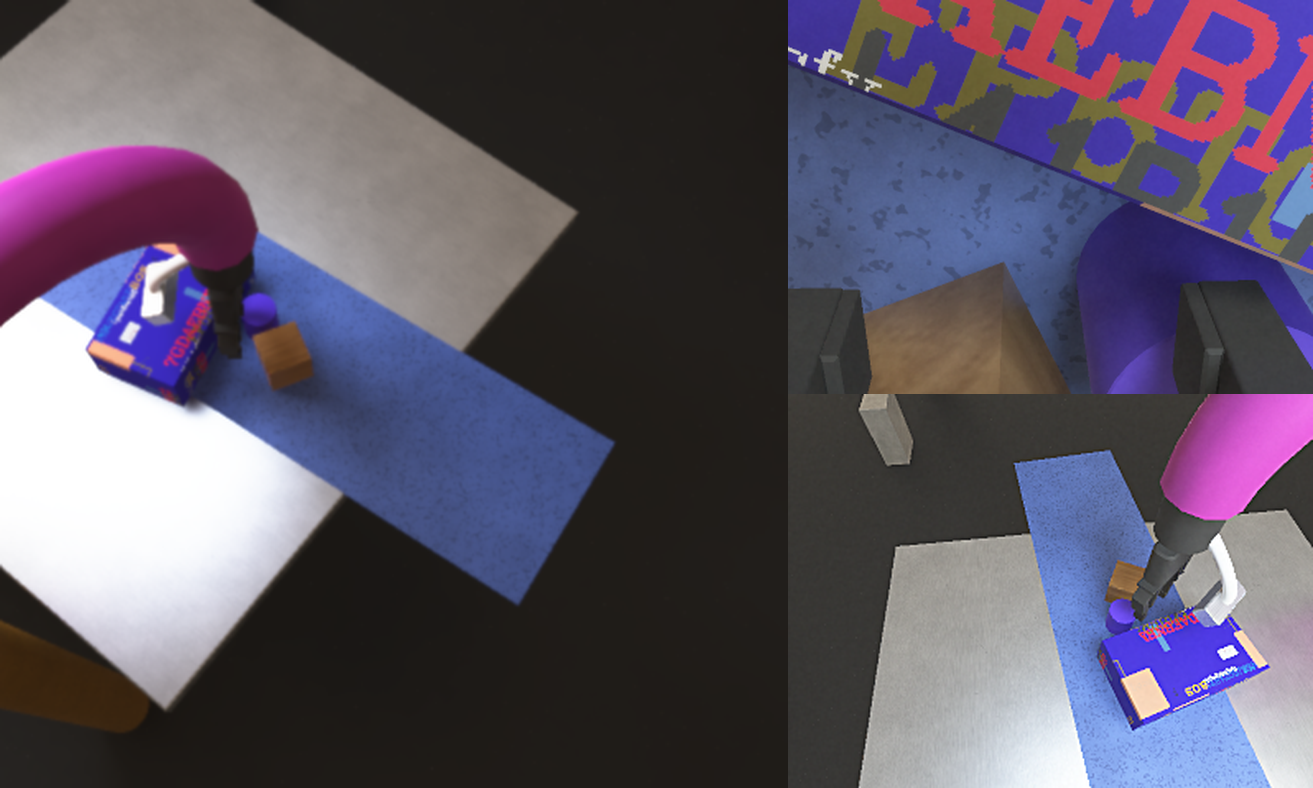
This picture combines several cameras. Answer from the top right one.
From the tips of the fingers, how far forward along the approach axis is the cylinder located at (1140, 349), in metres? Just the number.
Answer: 0.005
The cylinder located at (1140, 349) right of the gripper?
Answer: Yep.
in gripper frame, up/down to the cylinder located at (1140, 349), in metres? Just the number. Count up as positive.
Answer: -0.008
